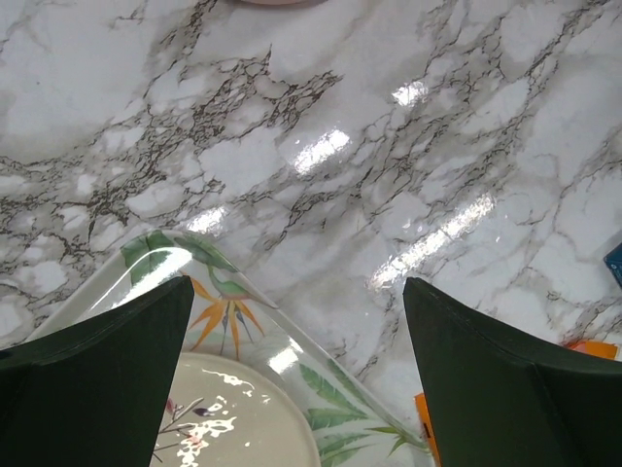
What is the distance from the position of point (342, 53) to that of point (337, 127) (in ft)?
0.189

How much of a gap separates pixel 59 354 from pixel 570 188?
1.261ft

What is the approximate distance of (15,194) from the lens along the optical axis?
0.841 ft

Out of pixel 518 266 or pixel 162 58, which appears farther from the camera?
pixel 518 266

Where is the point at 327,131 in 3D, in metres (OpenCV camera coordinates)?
(0.010, -0.082, 0.292)

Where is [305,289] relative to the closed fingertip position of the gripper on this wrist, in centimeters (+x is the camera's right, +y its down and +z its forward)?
(0.0, 2.1, 14.5)

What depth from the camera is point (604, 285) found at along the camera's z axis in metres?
0.343

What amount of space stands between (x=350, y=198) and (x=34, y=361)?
0.248 meters

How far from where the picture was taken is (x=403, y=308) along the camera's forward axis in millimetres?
309

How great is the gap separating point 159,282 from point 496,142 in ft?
0.951

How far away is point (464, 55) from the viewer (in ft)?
1.016

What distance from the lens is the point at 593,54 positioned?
33.1 cm

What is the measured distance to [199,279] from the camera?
0.276m

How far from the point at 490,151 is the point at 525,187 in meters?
0.045

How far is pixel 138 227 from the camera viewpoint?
271 mm

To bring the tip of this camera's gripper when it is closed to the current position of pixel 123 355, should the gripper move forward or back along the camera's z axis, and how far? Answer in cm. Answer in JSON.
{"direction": "back", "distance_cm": 5.3}

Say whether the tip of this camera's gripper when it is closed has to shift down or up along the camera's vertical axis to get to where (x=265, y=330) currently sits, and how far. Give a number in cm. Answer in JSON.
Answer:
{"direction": "down", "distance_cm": 5.0}

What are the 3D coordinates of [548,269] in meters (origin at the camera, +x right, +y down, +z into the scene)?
(0.207, 0.028, 0.332)

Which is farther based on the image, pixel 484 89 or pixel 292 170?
pixel 484 89

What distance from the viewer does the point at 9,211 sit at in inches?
10.08

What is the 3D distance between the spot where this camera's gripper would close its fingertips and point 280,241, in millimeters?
142

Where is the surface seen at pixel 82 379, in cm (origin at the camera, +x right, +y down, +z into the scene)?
(-4.9, 3.0, 8.0)

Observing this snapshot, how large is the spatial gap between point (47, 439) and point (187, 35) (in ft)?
0.904

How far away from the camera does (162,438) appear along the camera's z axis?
0.265 metres

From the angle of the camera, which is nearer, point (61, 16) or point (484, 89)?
point (61, 16)
